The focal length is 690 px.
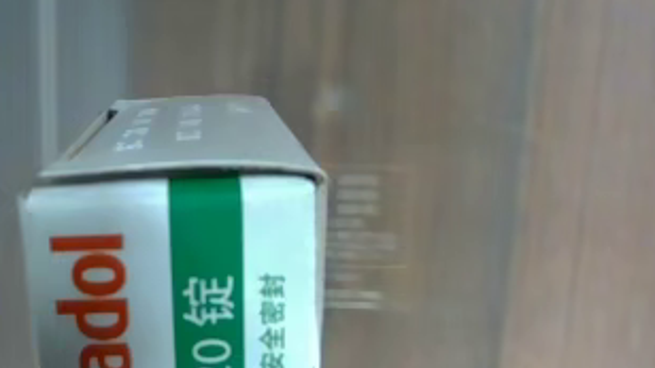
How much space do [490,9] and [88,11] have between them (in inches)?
4.38

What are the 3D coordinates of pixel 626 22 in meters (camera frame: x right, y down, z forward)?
(0.079, -0.043, 0.205)

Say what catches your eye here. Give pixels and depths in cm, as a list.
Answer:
- box [169,349]: 5.5 cm

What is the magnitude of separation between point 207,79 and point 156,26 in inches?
0.82

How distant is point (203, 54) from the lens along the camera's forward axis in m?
0.20

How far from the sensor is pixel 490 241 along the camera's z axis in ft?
0.69

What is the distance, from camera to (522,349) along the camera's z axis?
21.4cm

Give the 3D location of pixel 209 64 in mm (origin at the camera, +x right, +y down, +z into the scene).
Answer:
(-34, -34, 196)

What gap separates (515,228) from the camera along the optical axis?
0.21 metres

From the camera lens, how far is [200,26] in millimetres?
194

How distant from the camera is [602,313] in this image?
215mm

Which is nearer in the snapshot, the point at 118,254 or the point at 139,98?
the point at 118,254

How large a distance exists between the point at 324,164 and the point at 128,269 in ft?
0.49

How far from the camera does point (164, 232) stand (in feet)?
0.17

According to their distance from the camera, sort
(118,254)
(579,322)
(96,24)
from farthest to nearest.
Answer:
(579,322), (96,24), (118,254)

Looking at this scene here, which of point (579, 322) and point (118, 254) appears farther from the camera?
point (579, 322)

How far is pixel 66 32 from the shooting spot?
0.19 m

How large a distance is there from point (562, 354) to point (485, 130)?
0.07 metres
